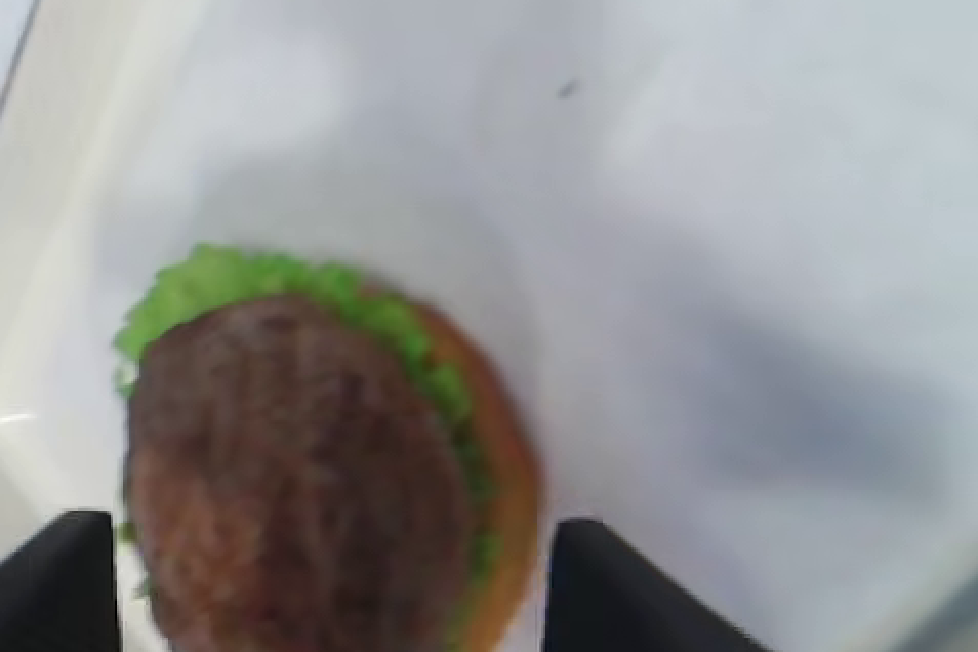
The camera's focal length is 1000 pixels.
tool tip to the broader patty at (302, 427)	8.0 centimetres
